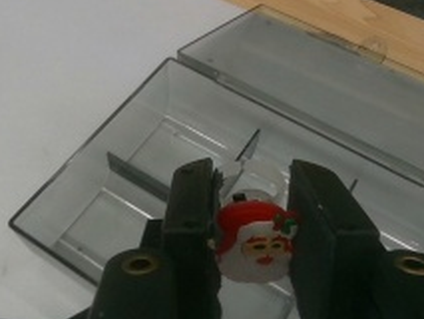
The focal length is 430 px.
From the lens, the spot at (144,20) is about 32.3 centimetres away.
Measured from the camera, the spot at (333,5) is 38.0 centimetres away.
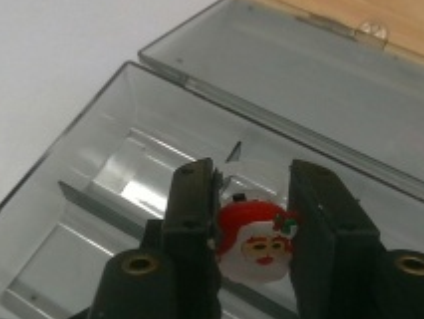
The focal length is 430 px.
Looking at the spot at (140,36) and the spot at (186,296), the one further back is the spot at (140,36).
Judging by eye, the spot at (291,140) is 19.0 centimetres from the camera.
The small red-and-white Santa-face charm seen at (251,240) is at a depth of 8.9 centimetres.
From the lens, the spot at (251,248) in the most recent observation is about 9.0 centimetres away.
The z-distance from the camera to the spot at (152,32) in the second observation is 27.3 centimetres.
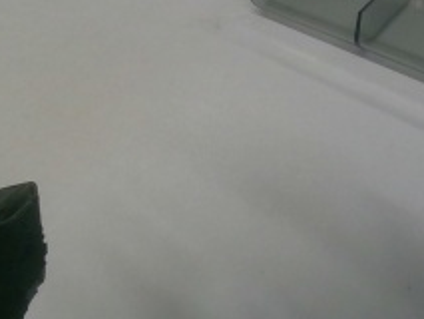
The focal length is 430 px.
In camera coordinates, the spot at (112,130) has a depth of 20.0 centimetres.
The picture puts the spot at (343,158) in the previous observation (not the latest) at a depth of 18.3 centimetres.
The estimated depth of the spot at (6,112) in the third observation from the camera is 21.7 centimetres.
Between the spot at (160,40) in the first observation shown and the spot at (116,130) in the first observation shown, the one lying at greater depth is the spot at (160,40) in the first observation shown.
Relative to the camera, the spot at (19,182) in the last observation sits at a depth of 19.0 centimetres.
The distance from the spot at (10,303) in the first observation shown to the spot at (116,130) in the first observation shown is 10.0 centimetres.
